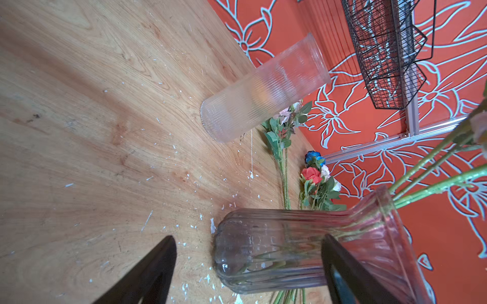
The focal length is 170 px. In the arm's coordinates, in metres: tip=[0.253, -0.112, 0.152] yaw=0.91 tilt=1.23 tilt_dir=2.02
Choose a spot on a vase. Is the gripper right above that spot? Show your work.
Vase: pixel (267, 243)
Spot straight below the gripper: (133, 250)
Offset right in the image ≈ 0.108 m
Offset up in the image ≈ 0.007 m
Image right, in the arm's axes = (cos(yaw), sin(yaw)) = (cos(0.91), sin(0.91)) = (0.614, 0.790)
Image up, in the arm's axes = (-sin(yaw), cos(yaw)) = (-0.790, 0.614)
Move = offset right · image right + offset up · image up = 0.108 · (0.614, 0.790) + 0.007 · (-0.790, 0.614) = (0.061, 0.090) m
Target = tip + move = (0.253, -0.112) + (0.061, 0.090) = (0.314, -0.022) m
Distance to move = √(0.061² + 0.090²) = 0.109 m
Lined up (within 0.02 m)? 0.109 ≥ 0.02, so no
